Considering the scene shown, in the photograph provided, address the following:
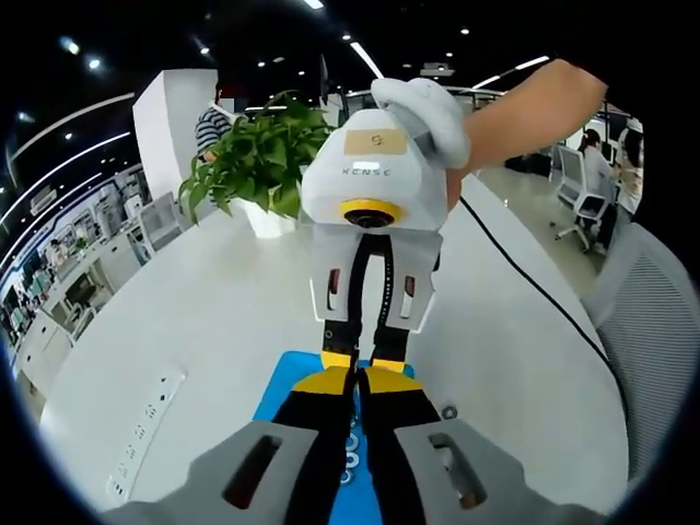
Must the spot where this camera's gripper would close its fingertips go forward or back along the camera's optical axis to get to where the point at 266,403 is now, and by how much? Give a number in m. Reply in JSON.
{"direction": "forward", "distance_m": 0.045}

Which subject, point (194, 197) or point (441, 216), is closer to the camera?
point (441, 216)

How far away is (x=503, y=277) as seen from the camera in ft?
1.036

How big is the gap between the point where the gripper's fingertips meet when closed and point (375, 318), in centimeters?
18.1

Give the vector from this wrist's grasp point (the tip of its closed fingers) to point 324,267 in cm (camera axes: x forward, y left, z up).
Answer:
(3.7, 2.4, 5.6)

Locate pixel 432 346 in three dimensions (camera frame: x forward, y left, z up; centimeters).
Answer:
(24.4, -9.0, -9.5)

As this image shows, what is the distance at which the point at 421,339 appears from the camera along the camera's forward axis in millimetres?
254

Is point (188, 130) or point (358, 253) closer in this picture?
point (358, 253)

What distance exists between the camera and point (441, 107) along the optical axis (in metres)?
0.078

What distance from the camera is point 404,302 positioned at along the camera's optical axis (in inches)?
5.57

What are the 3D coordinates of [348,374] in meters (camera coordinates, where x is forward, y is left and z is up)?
(0.104, 0.003, -0.055)

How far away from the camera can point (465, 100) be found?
4193mm

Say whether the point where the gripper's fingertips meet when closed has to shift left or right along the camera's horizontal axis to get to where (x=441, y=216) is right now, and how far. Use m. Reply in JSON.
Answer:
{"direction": "right", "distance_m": 0.040}

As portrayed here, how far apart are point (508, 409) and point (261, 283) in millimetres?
413

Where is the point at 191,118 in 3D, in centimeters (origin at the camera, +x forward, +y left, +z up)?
(199.1, 211.2, 187.7)

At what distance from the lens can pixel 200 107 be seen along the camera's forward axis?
2058 millimetres

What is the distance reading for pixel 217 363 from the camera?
0.250 meters

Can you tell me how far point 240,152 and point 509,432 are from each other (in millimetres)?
588

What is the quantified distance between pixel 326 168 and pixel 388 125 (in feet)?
0.111

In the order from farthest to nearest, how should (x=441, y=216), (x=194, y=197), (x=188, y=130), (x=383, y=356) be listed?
(x=188, y=130) → (x=194, y=197) → (x=383, y=356) → (x=441, y=216)

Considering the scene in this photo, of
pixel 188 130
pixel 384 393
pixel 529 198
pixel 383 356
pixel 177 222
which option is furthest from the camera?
pixel 529 198

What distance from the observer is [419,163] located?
8.3 centimetres

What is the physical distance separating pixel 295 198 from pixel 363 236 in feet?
1.134

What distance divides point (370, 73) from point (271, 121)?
543.3cm

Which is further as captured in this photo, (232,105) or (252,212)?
(232,105)

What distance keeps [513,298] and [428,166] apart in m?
0.288

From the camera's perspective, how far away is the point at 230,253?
0.528 meters
